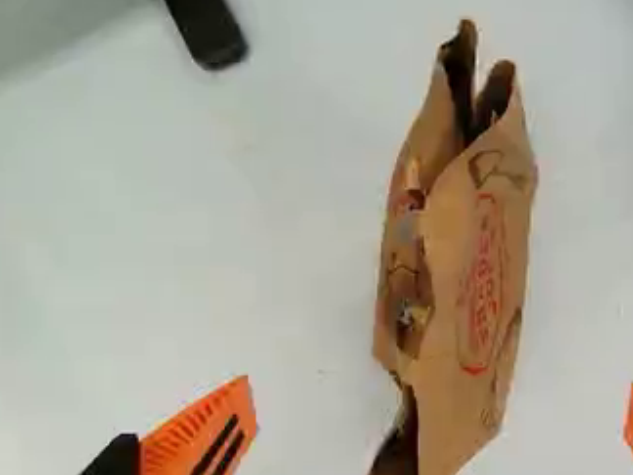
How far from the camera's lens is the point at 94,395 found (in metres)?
0.72

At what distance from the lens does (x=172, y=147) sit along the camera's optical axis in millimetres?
710

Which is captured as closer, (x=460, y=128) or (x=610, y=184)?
(x=460, y=128)

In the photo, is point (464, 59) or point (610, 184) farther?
point (610, 184)

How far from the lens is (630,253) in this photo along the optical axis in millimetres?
573

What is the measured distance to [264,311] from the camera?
675mm

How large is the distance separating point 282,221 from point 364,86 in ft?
0.70

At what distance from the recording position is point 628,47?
1.933 feet

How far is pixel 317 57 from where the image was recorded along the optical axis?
0.68m

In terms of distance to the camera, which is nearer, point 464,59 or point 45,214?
point 464,59

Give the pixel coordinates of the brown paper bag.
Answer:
[477, 264]

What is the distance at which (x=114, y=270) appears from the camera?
0.72 metres

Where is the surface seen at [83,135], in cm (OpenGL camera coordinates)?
(-29.2, 12.8, -73.5)

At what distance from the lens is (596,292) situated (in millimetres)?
580

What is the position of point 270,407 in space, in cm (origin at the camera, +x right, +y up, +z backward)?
(-6.2, -23.7, -66.8)

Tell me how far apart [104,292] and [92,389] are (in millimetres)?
135

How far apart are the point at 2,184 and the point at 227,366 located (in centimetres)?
37.7

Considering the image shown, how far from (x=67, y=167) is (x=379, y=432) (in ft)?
1.80
